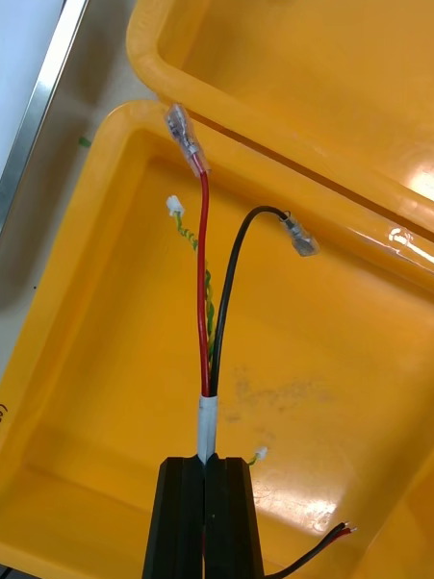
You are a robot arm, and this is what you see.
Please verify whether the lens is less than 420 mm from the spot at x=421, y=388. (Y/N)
Y
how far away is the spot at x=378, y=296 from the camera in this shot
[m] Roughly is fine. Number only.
0.28
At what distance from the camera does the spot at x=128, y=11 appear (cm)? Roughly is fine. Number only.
24
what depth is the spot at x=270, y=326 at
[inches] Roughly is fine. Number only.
11
